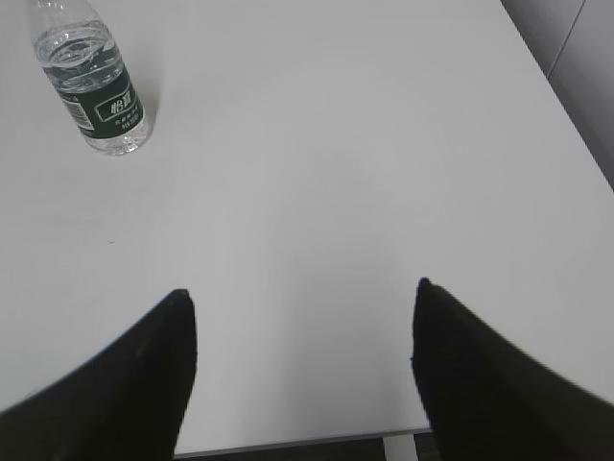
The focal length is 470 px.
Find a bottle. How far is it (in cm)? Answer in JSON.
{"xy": [93, 86], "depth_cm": 38.1}
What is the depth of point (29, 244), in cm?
39.3
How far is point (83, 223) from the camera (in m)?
0.404
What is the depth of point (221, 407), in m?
0.314
